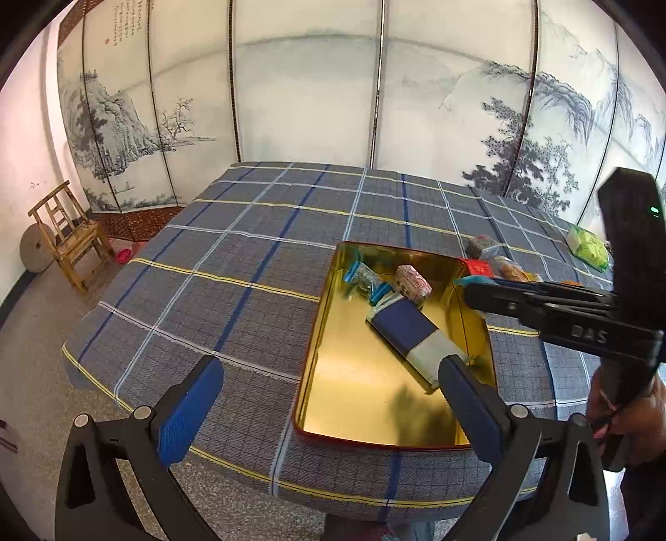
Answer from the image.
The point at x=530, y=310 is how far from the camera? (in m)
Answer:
0.108 metres
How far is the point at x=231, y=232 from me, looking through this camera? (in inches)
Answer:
16.5 inches
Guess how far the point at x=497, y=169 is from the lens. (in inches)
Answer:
26.7 inches
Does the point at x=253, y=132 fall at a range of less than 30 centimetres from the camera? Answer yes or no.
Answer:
No
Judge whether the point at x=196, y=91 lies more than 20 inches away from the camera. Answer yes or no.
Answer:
Yes
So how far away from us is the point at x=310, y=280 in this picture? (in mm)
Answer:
342 millimetres
